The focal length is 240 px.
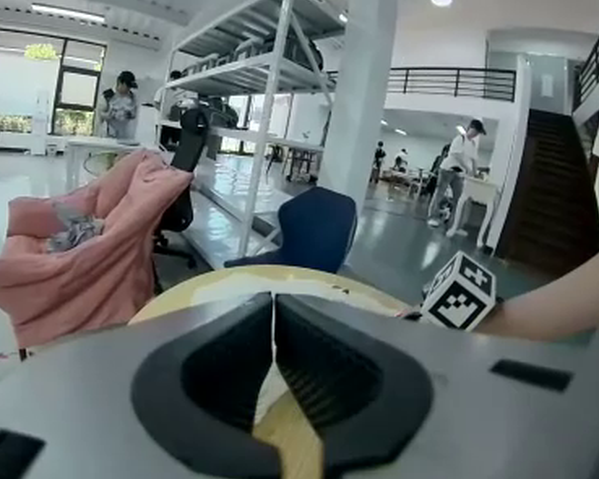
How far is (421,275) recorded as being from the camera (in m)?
2.00

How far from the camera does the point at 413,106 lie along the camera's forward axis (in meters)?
5.90

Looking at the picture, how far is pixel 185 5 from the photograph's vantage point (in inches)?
92.52

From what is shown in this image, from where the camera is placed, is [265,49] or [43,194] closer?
[265,49]

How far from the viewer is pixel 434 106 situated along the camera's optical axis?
18.280 ft

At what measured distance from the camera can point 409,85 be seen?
19.127 feet

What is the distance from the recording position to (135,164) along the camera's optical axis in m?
0.94

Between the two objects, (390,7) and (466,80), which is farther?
(466,80)

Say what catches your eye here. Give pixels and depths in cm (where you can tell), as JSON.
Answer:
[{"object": "white column", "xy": [369, 116], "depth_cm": 124.9}, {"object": "dark staircase", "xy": [557, 197]}]

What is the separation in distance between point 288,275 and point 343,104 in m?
1.10

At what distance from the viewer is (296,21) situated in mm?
918

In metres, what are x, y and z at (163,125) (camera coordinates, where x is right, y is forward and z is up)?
(-1.629, 2.412, 1.294)

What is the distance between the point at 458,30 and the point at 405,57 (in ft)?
5.62

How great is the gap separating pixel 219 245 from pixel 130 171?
38.96 inches

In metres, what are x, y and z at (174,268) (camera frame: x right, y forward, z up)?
(-0.887, 1.674, -0.245)

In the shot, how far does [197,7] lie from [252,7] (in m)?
2.73

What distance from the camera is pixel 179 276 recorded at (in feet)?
5.28
